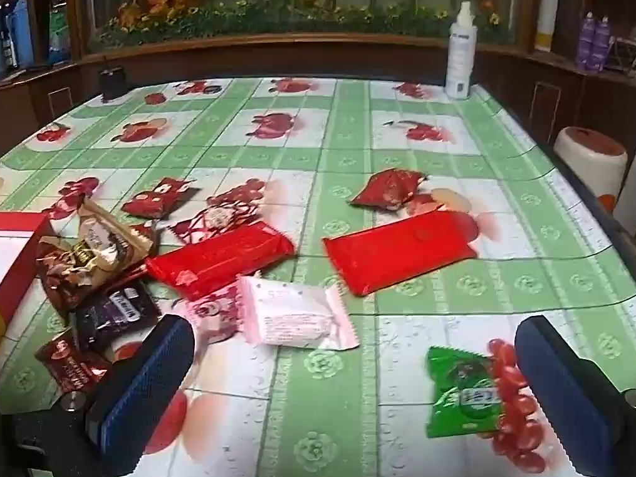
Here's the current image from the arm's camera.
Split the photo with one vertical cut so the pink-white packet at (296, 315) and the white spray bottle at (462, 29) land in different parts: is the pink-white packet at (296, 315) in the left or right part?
Left
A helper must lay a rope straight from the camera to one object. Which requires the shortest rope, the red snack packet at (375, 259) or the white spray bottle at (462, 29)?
The red snack packet
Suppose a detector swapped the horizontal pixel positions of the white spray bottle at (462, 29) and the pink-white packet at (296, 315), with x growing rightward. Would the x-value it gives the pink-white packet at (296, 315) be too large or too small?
Too large
